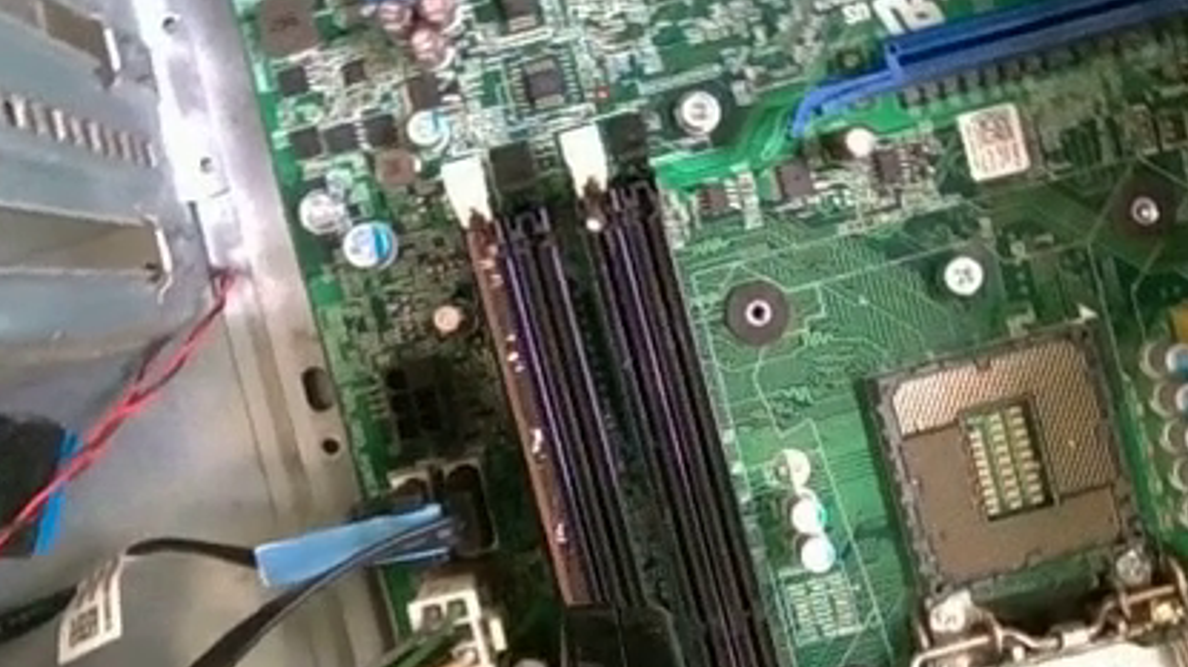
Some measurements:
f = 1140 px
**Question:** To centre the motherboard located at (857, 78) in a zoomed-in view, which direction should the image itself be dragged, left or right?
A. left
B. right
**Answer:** A

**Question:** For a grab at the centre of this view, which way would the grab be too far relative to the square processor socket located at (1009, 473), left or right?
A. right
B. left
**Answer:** B

